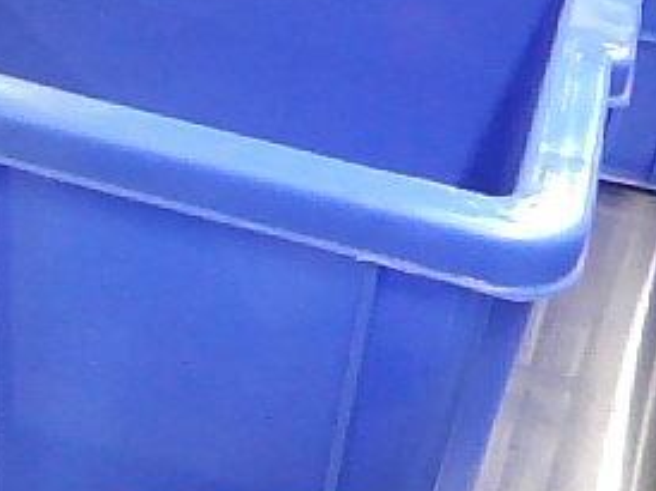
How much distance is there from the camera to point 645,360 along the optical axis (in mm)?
530

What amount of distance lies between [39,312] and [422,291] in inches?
4.04

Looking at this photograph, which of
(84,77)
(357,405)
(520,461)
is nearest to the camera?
(357,405)

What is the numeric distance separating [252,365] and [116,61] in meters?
0.37

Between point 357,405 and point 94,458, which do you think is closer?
point 357,405

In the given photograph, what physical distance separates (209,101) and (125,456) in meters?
0.33

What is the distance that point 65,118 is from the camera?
26.4 centimetres

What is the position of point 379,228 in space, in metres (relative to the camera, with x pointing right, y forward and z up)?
(0.011, 0.253, 0.004)

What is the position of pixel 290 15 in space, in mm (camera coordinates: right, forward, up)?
(-19, 594, 114)

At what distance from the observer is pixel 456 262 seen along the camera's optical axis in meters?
0.25

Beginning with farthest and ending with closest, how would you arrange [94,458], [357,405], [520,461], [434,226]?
[520,461] → [94,458] → [357,405] → [434,226]

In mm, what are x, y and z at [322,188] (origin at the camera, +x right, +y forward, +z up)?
(-1, 255, 12)

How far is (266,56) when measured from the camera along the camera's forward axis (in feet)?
1.99

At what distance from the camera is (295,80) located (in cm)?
60.7

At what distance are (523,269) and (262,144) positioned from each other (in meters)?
0.06

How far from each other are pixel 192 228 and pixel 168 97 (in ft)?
1.19

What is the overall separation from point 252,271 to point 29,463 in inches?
3.99

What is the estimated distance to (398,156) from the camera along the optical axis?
2.004 ft

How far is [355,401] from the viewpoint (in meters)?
0.29

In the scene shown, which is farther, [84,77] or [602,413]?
[84,77]

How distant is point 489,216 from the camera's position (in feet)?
0.83

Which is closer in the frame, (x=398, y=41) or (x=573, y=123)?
(x=573, y=123)

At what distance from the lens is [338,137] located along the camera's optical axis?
615 millimetres
